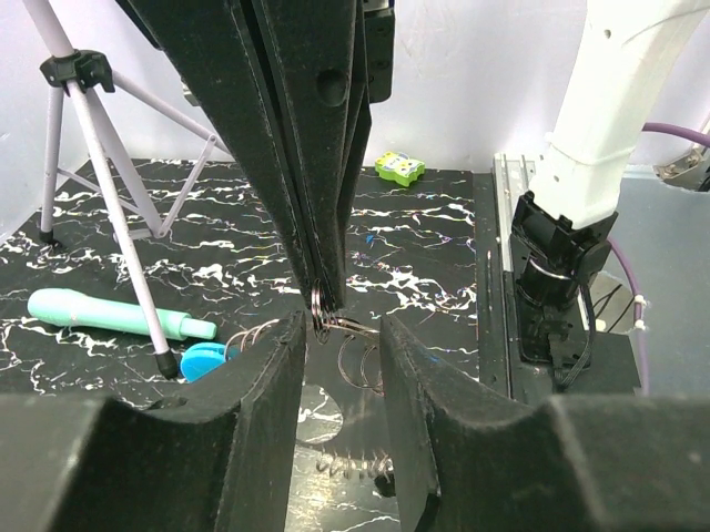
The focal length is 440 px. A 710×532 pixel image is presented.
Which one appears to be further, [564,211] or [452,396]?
[564,211]

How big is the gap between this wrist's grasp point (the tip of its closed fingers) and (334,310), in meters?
0.007

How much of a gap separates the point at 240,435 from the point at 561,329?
1.597ft

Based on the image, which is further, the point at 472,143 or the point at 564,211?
the point at 472,143

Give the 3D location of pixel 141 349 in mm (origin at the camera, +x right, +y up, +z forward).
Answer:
(-241, -94, 507)

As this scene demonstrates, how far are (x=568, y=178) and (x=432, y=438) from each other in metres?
0.373

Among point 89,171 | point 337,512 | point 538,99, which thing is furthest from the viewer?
point 89,171

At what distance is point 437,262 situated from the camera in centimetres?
56.9

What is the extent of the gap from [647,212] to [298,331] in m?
0.660

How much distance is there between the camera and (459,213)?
63.1 cm

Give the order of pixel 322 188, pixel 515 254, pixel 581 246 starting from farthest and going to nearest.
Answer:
1. pixel 515 254
2. pixel 581 246
3. pixel 322 188

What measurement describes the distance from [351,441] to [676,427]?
16.31 inches

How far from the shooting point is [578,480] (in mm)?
31

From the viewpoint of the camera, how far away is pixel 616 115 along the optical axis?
31.8 centimetres

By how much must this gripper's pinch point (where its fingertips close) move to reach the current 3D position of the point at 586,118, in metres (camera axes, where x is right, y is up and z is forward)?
(0.187, 0.135, 0.183)

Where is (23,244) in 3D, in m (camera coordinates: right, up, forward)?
(-0.493, 0.039, 0.655)

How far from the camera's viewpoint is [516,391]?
0.445 metres

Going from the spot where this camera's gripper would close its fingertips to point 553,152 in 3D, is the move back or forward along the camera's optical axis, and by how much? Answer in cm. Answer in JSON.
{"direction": "forward", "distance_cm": 22.7}

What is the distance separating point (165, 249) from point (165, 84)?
0.294 m

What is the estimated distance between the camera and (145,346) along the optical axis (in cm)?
51.0

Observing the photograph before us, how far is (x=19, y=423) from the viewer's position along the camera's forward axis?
0.032 meters

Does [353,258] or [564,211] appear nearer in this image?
[564,211]

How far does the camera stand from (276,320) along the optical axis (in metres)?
0.497

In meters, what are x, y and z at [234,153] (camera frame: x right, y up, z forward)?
(-0.031, 0.032, 0.120)

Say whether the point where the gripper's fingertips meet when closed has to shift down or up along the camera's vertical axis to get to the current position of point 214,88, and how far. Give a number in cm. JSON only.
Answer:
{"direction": "up", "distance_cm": 6.3}

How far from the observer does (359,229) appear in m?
0.623

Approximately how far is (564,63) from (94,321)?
699 mm
